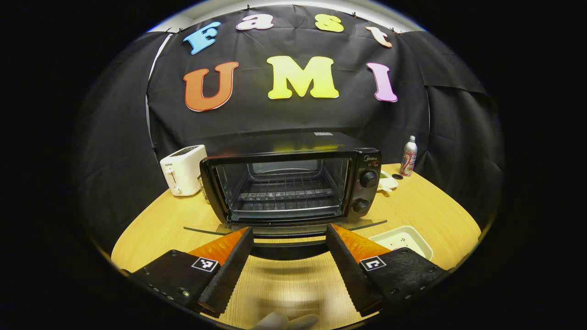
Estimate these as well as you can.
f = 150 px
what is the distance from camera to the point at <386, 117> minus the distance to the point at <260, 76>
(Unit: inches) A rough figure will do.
4 inches
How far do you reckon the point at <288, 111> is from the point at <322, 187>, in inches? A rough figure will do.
16 inches
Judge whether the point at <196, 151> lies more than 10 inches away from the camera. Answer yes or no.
yes
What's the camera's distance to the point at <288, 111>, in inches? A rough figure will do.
23 inches
